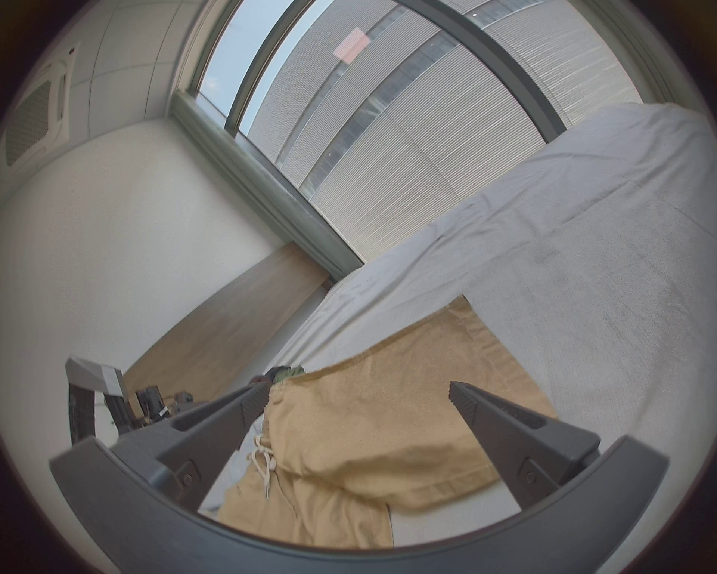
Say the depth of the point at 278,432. 26.8 cm
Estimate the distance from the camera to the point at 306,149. 109.7 cm
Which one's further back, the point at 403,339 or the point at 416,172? the point at 416,172
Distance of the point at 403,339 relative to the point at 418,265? 29.5 cm
